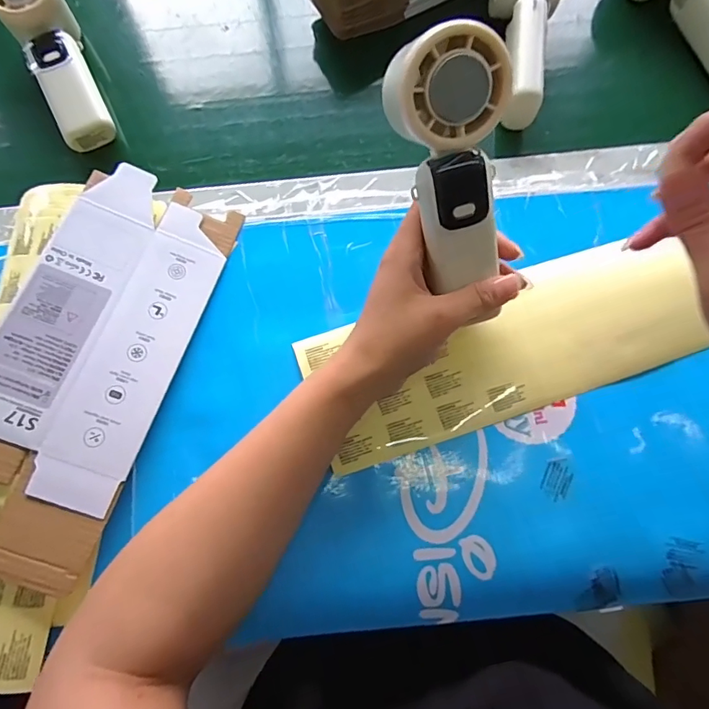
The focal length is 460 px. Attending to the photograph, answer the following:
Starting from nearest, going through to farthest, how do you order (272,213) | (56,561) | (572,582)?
(56,561)
(572,582)
(272,213)

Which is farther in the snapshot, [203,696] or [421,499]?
[203,696]

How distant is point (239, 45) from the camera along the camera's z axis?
0.431 meters

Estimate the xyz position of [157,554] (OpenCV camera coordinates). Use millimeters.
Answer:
(-103, 104, 239)

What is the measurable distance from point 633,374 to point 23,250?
0.442 meters

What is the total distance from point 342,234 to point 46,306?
0.219m

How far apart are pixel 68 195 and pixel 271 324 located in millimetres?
182

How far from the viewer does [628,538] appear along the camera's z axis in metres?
0.313

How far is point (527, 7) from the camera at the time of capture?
0.385 meters

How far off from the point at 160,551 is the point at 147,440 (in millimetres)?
89

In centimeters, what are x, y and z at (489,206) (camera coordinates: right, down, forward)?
(7.7, -8.5, 26.9)

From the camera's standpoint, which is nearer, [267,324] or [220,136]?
[267,324]

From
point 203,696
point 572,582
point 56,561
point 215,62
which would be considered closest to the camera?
point 56,561

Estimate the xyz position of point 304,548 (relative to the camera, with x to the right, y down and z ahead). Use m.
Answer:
(-0.033, 0.123, 0.297)

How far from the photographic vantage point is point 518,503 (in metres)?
0.315

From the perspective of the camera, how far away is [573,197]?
0.370 m

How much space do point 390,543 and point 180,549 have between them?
0.444 feet

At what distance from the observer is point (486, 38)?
216 mm

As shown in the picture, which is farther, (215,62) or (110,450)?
(215,62)

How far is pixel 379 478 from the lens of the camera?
12.45 inches

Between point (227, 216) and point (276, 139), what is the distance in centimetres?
9.5

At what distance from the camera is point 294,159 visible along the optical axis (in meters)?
0.395

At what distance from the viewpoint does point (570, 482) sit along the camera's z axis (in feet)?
1.047
